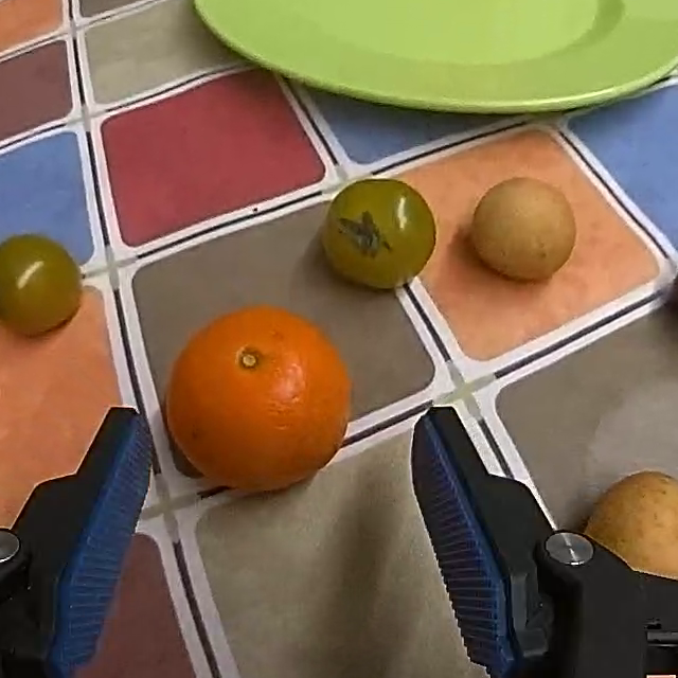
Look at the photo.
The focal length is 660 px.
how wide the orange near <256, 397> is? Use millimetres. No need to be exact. approx. 37 mm
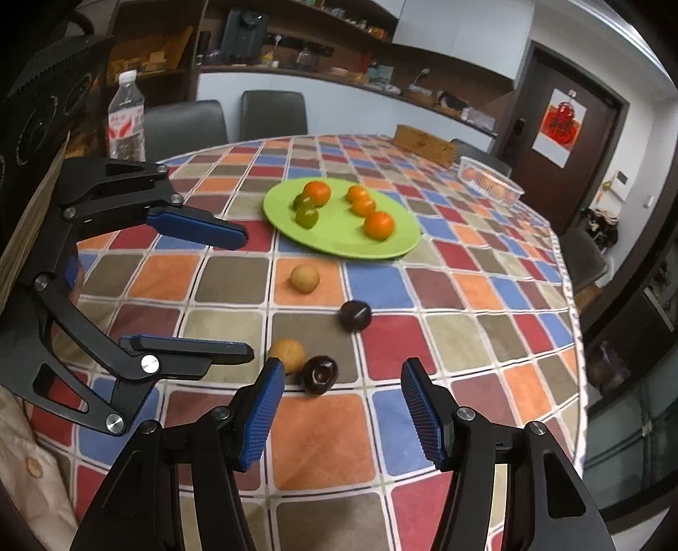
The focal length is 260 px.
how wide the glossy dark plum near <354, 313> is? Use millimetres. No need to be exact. approx. 28 mm
